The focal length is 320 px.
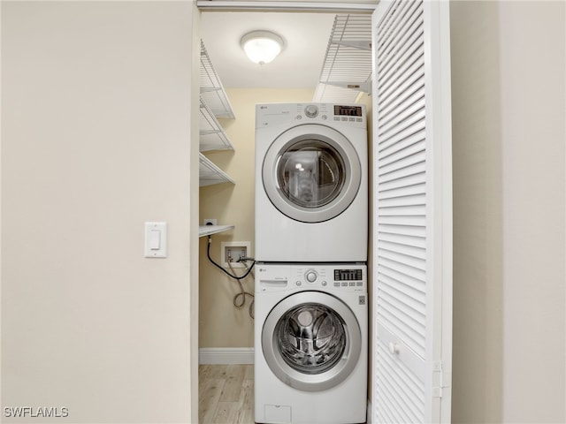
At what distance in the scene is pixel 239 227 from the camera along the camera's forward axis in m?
2.59

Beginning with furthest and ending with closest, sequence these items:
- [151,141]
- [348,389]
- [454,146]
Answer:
[348,389] → [151,141] → [454,146]

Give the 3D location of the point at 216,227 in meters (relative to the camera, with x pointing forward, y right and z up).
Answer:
(1.99, -0.41, -0.10)

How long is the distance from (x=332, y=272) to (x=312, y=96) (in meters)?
1.54

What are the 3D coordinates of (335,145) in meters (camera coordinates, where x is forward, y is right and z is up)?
(1.75, 0.28, 0.36)

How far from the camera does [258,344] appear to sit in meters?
1.71

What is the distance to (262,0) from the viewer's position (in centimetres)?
122

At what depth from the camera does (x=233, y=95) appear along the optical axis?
2.62m

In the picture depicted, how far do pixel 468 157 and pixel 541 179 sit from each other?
24 cm

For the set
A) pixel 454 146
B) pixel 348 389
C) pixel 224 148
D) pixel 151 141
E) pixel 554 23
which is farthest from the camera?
pixel 224 148

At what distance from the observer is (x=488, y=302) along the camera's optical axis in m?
0.81

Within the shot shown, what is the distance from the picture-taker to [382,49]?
1126mm

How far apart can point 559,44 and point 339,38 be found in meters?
1.06

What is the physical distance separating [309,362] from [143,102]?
1.52m

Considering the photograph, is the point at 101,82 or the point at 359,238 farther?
the point at 359,238

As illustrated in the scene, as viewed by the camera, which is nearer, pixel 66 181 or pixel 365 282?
pixel 66 181

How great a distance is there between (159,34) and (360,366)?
177cm

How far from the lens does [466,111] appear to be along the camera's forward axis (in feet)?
2.94

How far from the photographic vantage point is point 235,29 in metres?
1.85

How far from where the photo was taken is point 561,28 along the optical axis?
0.62 metres

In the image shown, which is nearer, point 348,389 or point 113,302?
point 113,302

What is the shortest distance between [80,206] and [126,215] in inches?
6.5

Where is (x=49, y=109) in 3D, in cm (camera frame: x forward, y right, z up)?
(116, -83, 36)
